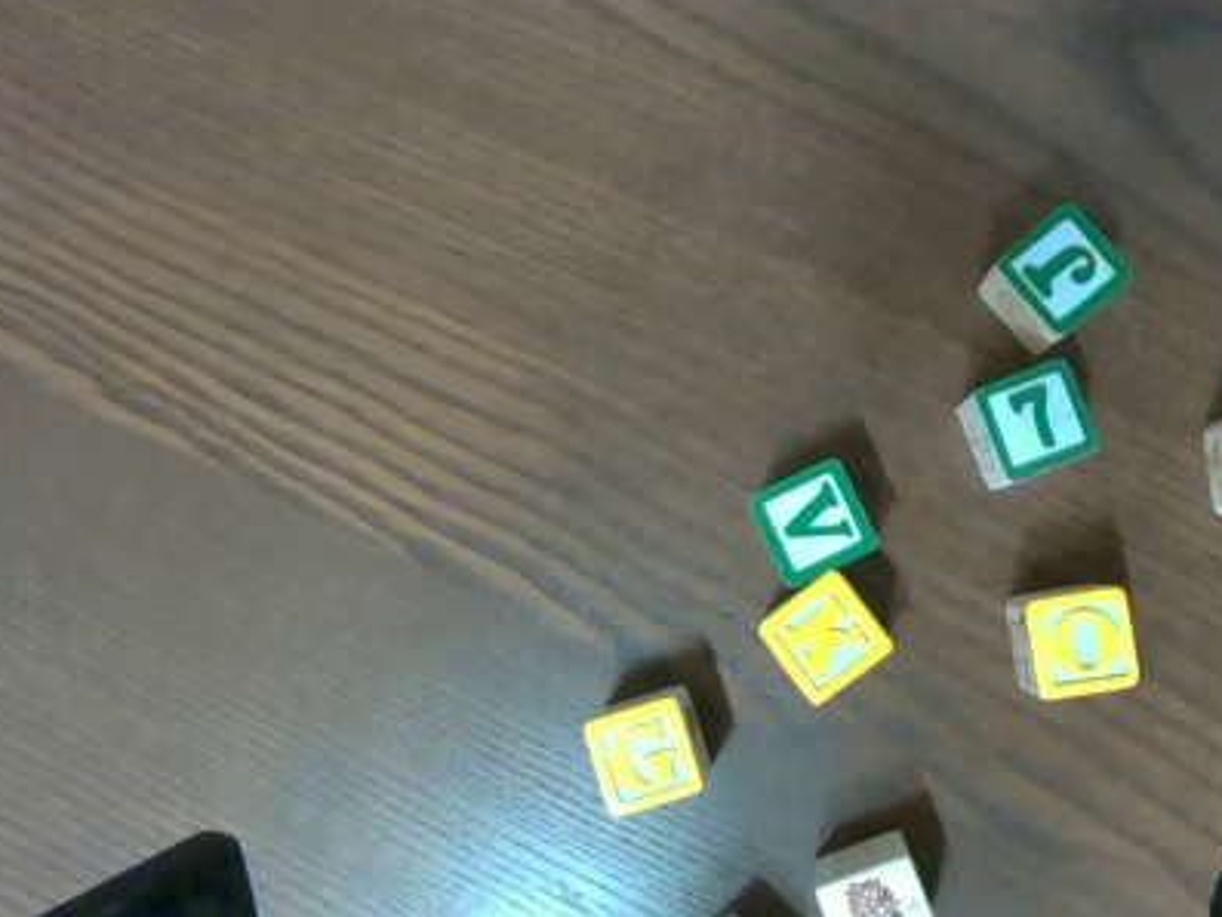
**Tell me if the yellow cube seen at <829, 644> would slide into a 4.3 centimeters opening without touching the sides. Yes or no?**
Yes.

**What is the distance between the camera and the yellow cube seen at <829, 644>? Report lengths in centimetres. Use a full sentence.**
The z-distance from the camera to the yellow cube seen at <829, 644> is 29.9 centimeters.

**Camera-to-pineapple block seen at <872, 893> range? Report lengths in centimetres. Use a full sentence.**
From the look of it, the pineapple block seen at <872, 893> is 29.7 centimeters from the camera.

